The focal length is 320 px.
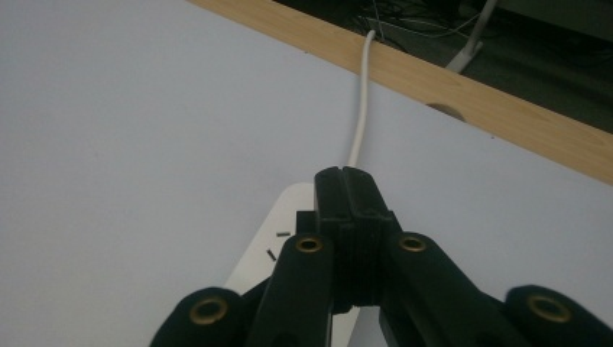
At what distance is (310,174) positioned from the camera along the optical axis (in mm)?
241

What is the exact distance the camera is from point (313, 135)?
26.5cm

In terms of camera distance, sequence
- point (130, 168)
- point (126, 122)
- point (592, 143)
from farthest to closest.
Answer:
point (592, 143)
point (126, 122)
point (130, 168)

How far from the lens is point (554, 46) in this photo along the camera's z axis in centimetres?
162.3

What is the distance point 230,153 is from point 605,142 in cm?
34.5

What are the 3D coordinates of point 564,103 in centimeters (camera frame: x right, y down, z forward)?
(113.0, -30.5, 136.2)

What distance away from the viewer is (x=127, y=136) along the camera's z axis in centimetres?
25.5

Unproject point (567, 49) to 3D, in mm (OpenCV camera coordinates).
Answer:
(1315, -621, 1570)

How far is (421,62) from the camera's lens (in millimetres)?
362

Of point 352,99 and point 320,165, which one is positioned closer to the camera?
point 320,165

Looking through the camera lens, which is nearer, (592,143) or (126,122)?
(126,122)

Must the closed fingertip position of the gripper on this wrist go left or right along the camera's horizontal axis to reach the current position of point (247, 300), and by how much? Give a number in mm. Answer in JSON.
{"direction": "left", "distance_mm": 20}

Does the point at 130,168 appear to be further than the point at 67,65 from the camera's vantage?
No

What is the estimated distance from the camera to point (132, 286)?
0.19 m

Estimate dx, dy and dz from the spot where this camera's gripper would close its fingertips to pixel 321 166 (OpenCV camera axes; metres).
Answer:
(0.003, -0.011, 0.133)

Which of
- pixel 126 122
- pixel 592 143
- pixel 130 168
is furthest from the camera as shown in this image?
pixel 592 143

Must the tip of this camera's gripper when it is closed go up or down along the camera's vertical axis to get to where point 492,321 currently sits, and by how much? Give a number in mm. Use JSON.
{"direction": "down", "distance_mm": 17}

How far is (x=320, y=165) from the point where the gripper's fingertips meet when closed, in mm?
134

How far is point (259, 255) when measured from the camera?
0.17 m

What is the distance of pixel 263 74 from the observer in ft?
1.02

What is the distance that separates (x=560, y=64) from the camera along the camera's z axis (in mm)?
1533

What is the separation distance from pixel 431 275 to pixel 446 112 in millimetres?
288

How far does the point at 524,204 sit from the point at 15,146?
1.293 feet

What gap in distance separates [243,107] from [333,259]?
0.773 feet

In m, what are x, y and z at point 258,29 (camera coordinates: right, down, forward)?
(-0.057, -0.172, 0.376)

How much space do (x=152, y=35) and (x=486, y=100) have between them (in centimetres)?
36.5
